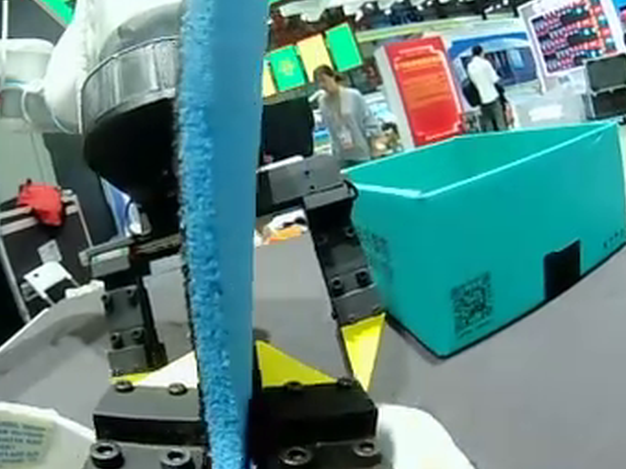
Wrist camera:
distance camera pixel (498, 217)
Report lengths in cm. -> 29.7
Between pixel (372, 388) and pixel (369, 19), how far is it (cm)? -> 899.7
Give the 3D distance separating pixel (26, 0) and pixel (269, 416). Report lengths in cm. -> 758.5
Range to pixel (26, 0) (cm)? -> 442.8
Need depth of pixel (369, 19) from the camera. Report lengths in cm. -> 775.3
What distance is pixel (172, 313) from the camera at (cm)? -> 58.0
